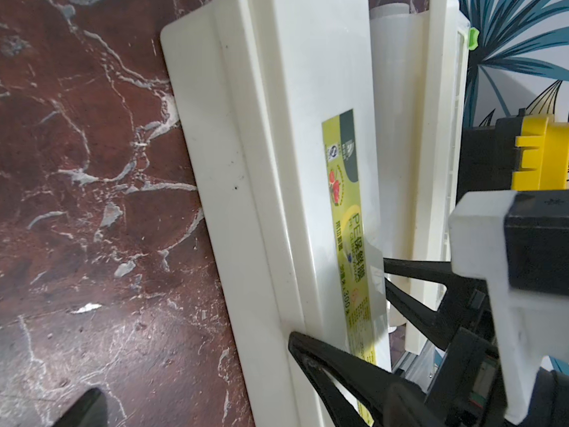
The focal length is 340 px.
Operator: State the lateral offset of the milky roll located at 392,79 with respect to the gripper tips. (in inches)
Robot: right by 5.7
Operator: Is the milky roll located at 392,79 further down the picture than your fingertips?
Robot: no
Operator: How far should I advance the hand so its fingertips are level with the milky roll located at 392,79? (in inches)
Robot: 11.3
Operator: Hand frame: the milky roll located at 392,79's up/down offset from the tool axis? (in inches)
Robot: up by 1.7
